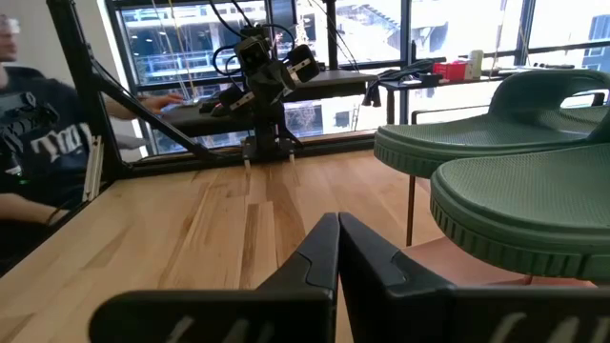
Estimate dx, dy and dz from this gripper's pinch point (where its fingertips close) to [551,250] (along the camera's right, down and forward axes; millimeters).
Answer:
(84, 12, 11)

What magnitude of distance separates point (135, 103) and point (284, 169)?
357mm

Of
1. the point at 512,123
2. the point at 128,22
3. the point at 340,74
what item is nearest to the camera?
the point at 512,123

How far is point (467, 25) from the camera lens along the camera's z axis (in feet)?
11.20

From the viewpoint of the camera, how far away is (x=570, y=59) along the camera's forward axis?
3347mm

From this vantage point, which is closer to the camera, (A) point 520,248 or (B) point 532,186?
(A) point 520,248

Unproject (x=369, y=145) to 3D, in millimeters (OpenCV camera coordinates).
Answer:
(149, -72, 786)

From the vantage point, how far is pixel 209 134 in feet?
3.36

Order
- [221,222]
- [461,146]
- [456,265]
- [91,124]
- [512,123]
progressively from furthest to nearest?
1. [91,124]
2. [221,222]
3. [456,265]
4. [512,123]
5. [461,146]

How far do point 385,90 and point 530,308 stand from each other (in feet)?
9.46

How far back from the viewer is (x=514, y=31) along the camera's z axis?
11.384 ft

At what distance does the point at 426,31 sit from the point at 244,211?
356.8 centimetres

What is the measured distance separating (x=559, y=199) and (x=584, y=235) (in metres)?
0.03

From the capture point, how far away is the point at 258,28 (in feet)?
1.96

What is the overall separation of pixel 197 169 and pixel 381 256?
2.387 feet

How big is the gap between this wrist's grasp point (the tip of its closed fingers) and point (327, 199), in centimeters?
42.8

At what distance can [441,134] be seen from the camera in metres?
0.23

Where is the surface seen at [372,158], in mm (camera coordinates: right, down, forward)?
(142, -35, 713)

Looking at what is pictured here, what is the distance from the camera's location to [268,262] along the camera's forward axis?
388mm

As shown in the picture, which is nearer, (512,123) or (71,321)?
(512,123)

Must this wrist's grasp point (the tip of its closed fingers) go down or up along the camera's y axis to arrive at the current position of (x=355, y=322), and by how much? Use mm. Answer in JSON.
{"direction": "down", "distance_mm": 20}

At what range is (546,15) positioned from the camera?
3.28 metres

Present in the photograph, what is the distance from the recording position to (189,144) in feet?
2.38

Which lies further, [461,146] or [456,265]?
[456,265]

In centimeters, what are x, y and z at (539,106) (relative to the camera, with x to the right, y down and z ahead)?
(18.9, -5.6, 25.2)

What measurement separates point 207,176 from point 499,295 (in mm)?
701

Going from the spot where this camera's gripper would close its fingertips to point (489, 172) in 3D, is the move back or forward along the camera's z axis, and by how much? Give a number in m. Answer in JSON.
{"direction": "forward", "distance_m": 0.061}
